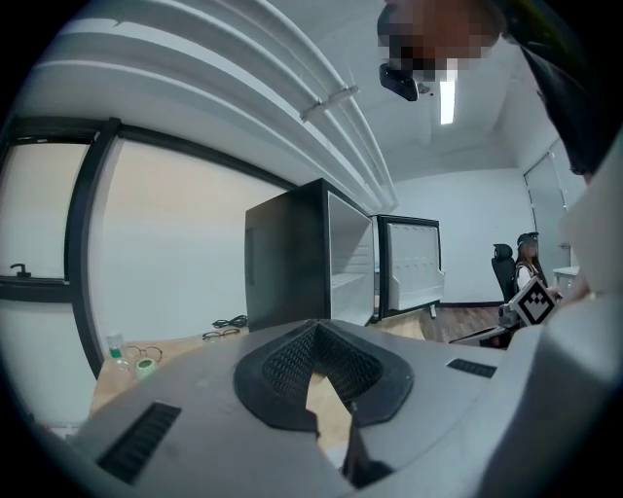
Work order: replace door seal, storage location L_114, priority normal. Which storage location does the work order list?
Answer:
L_114
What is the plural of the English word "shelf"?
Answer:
Shelves
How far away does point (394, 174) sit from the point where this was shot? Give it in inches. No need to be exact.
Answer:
107in, roughly.
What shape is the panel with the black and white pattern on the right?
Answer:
Square, tilted like a diamond
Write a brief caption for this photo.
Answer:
Gripper facing an open mini fridge
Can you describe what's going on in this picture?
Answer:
A wide fisheye view from a gripper looks across a table in a white room, toward a small dark cabinet-like appliance with its door standing open. Glasses, a bottle and a cable lie on the table to the left. Someone leans in at the top right with a blurred face, and another person sits in the background.
